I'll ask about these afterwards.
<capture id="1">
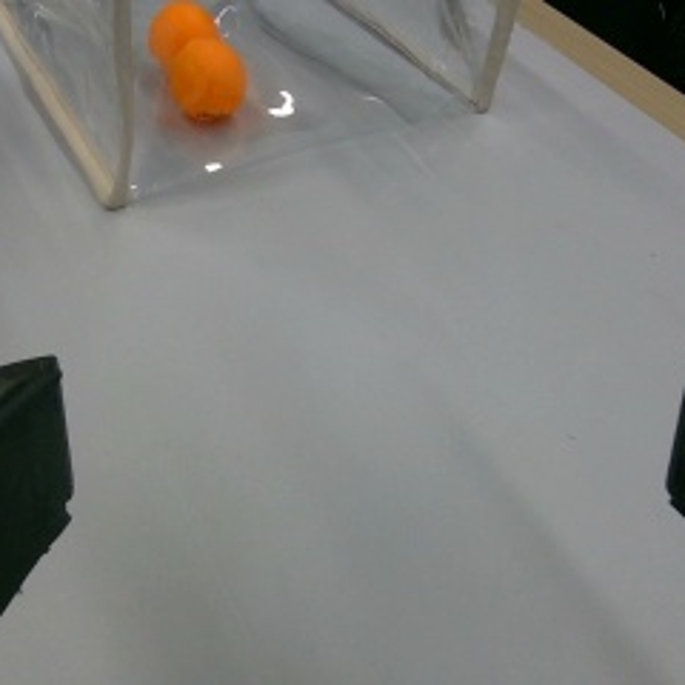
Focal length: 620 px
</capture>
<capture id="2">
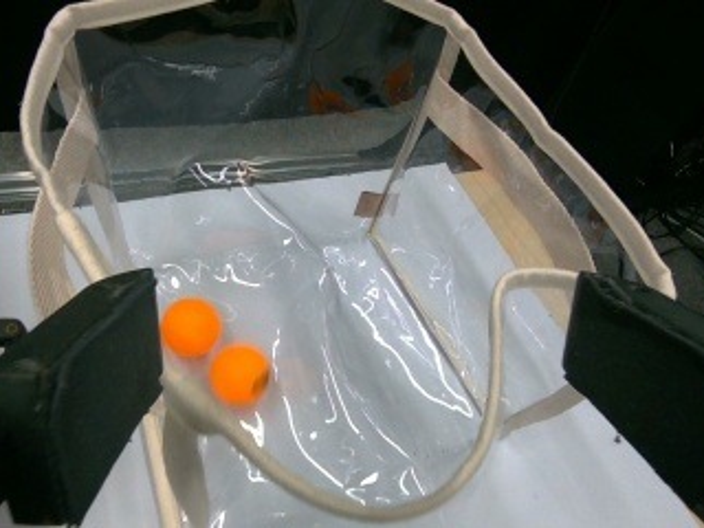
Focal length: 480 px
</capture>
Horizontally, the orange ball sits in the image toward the left.
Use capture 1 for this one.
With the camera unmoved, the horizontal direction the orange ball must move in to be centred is right.
